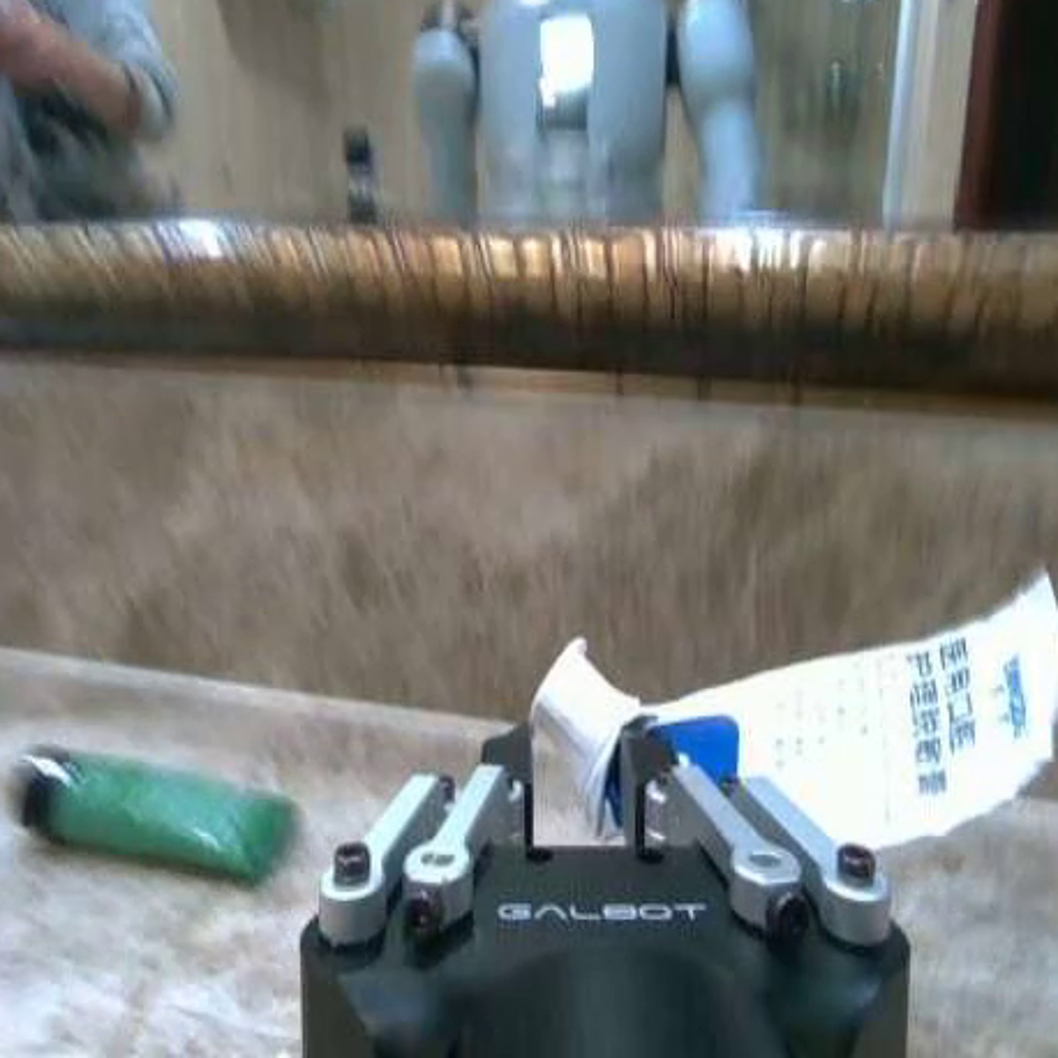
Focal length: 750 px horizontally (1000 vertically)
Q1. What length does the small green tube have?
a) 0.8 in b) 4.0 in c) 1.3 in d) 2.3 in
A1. b

